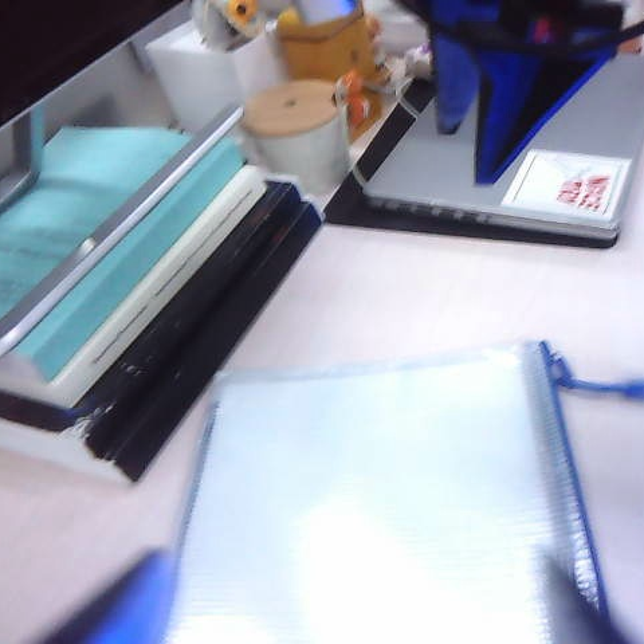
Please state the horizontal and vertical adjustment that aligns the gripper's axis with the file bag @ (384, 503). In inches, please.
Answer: 0.2 left; 7.3 down
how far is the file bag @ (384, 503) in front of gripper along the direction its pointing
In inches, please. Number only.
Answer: 7.7
